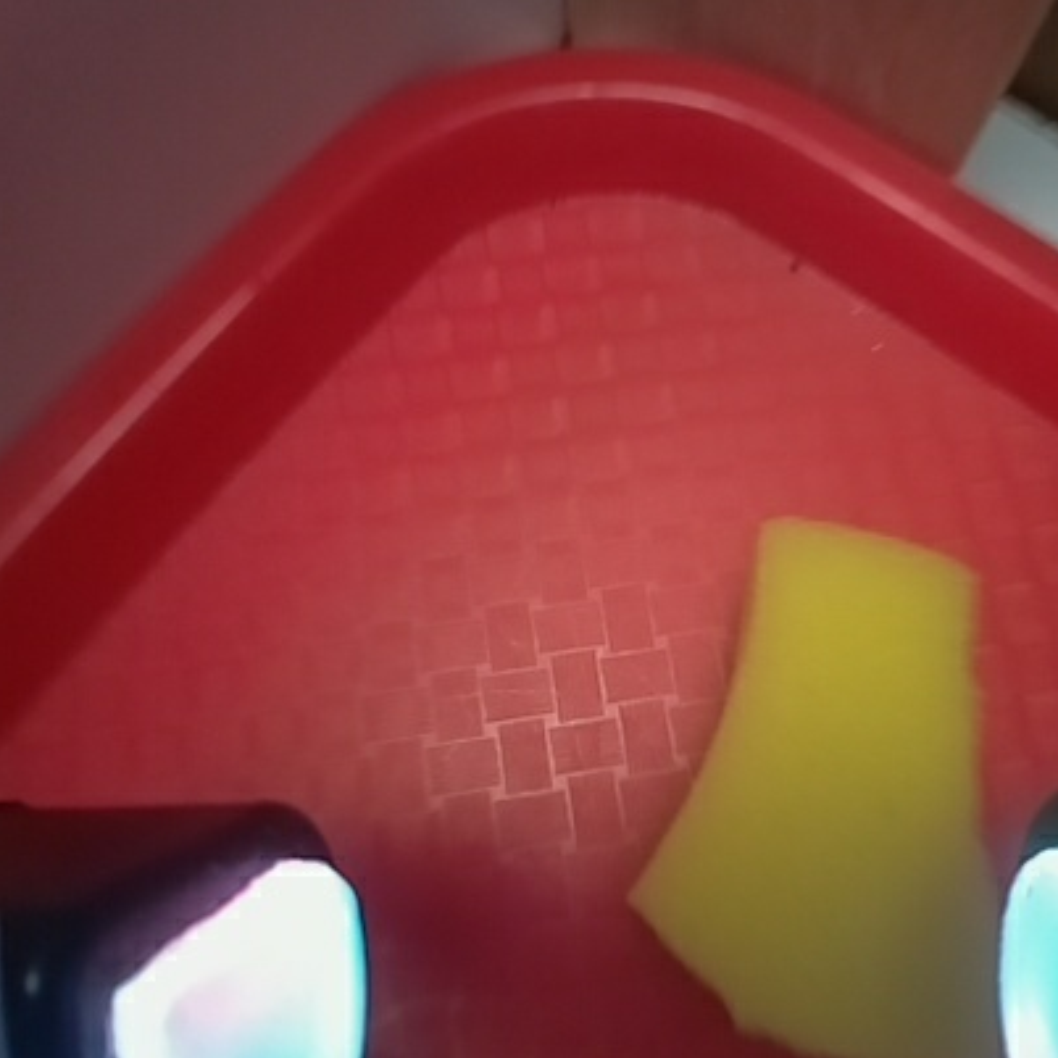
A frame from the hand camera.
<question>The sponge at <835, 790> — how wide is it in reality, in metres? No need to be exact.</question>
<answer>around 0.03 metres</answer>
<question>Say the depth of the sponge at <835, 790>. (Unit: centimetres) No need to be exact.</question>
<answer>around 9 centimetres</answer>
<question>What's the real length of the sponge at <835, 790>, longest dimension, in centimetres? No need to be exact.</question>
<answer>around 6 centimetres</answer>
